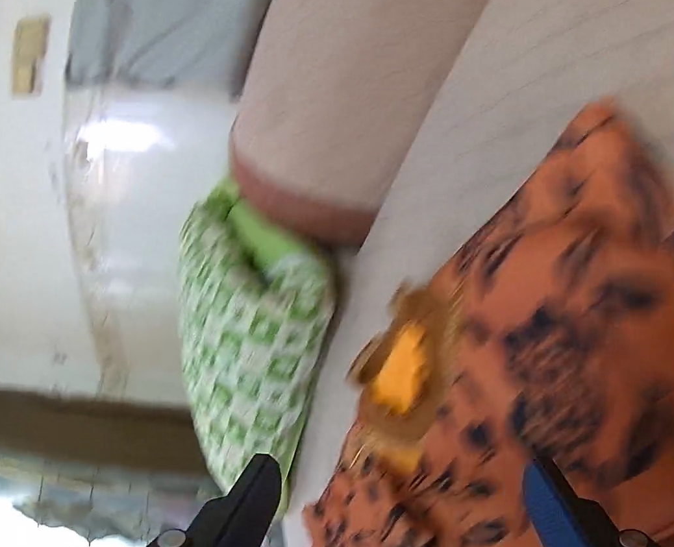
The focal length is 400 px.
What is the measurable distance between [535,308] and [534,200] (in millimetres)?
50

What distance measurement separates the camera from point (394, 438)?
11.46 inches

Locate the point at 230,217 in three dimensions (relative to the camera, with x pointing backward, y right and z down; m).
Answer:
(-0.674, -0.184, -0.101)

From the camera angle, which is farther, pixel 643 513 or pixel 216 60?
pixel 216 60

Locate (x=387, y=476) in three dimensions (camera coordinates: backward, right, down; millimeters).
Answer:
(-285, 37, 159)

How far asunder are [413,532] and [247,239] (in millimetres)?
484

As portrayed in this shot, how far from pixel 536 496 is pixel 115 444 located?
1.32 m

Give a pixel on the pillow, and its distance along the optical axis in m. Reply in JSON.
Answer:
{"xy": [249, 342], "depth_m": 0.506}

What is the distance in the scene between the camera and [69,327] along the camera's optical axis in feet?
3.38

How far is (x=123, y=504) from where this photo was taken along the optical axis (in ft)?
3.02

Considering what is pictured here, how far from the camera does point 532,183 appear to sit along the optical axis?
17.1 centimetres

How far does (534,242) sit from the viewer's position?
0.16 meters

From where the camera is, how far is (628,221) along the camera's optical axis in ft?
0.38

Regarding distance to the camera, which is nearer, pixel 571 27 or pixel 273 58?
pixel 571 27

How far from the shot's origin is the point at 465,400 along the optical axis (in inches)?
7.85

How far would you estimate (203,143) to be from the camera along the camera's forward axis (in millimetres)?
757

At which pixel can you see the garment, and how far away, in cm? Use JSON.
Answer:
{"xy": [619, 413], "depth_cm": 10.6}

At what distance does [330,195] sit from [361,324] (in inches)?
6.75

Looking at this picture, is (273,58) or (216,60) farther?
(216,60)
